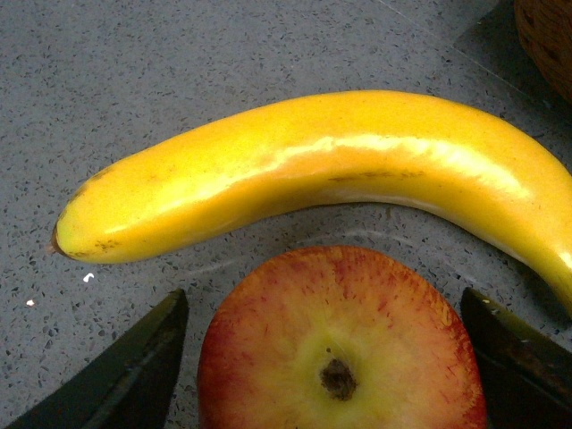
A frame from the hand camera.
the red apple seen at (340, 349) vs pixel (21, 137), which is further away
pixel (21, 137)
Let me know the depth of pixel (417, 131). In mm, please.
108 mm
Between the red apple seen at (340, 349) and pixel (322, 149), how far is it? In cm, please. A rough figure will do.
6 cm
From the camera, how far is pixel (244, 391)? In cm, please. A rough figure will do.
7 cm
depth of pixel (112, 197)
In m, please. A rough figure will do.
0.12 m
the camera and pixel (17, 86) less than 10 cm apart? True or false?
false
